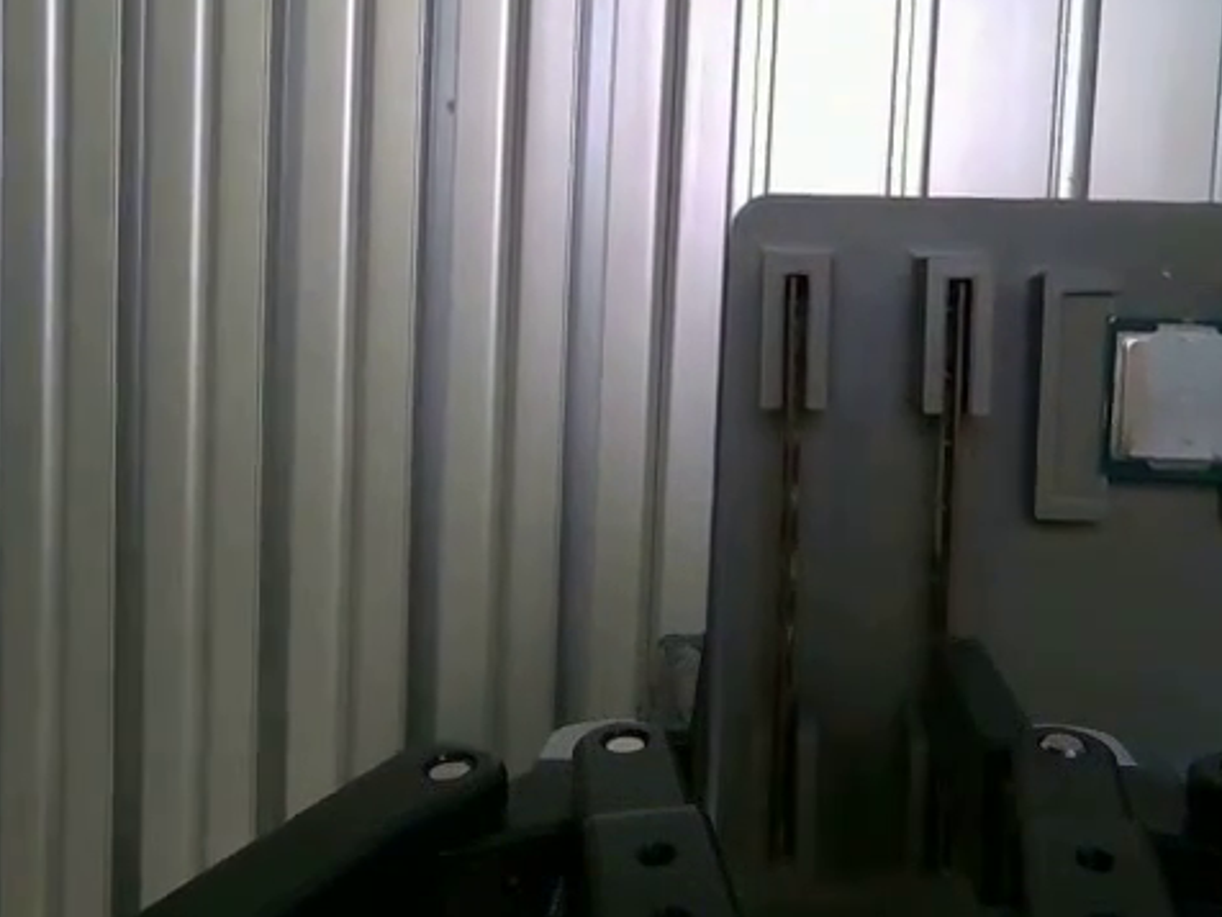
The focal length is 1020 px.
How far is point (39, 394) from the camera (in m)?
0.264
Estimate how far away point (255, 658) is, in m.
0.265
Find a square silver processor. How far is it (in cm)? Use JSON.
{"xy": [1184, 378], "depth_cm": 23.0}
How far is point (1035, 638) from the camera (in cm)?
24.7
